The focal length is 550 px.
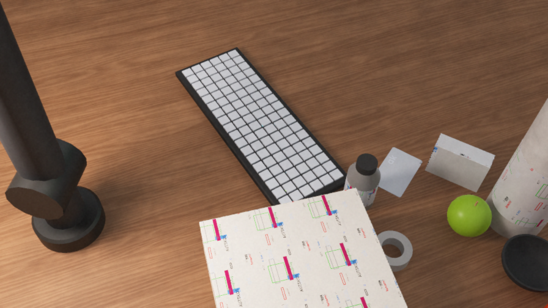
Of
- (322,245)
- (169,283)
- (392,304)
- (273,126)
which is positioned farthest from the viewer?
(273,126)

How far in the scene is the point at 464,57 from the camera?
1.057 m

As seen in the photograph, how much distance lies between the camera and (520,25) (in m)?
1.119

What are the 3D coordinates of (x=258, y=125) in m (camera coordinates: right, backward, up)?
(-0.026, -0.921, 0.048)

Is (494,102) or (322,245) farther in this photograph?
(494,102)

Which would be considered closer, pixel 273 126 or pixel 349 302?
pixel 349 302

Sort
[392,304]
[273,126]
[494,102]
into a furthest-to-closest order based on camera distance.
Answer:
[494,102], [273,126], [392,304]

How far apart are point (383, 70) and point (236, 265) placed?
0.521m

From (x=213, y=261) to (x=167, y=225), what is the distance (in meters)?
0.162

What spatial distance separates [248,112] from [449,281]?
0.417 metres

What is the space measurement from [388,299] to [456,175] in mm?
289

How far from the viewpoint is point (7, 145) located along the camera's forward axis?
0.625m

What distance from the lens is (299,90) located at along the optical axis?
996mm

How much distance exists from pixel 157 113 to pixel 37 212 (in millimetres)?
300

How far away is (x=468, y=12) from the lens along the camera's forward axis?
3.744 ft

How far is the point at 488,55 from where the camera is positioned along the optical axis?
1.062 m

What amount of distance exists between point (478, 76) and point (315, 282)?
22.56 inches

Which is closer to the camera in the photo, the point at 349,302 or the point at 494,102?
the point at 349,302

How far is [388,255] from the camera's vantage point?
31.46 inches

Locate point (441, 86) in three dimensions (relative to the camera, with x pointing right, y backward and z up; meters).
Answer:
(0.308, -1.009, 0.124)

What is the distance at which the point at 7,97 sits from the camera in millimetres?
563

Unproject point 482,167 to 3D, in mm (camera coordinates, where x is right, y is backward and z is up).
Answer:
(312, -822, -20)

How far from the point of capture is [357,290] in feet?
2.185
